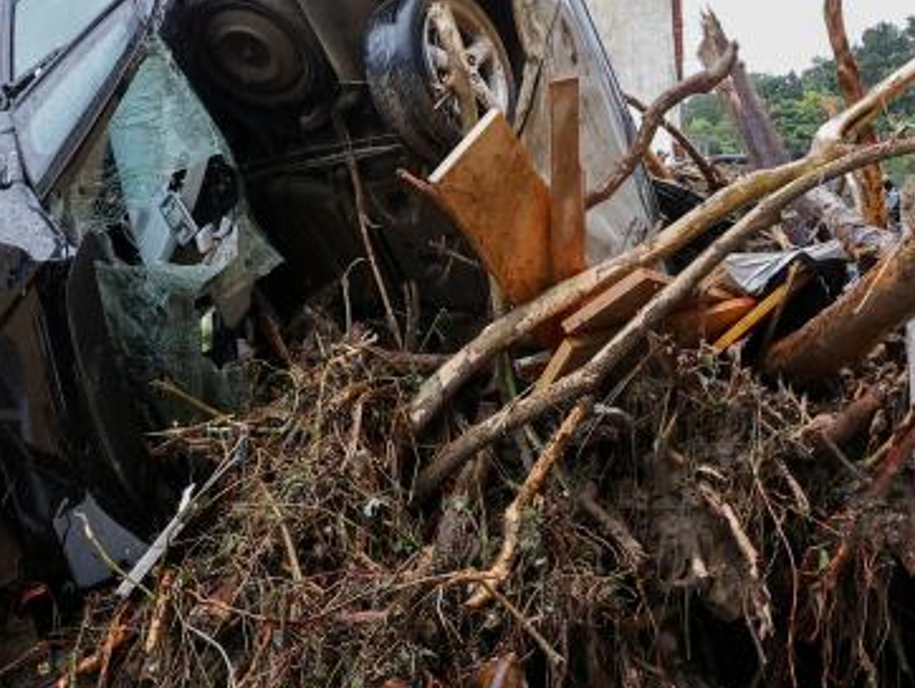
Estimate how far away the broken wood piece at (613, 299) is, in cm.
351.2
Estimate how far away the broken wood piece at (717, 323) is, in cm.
415.4
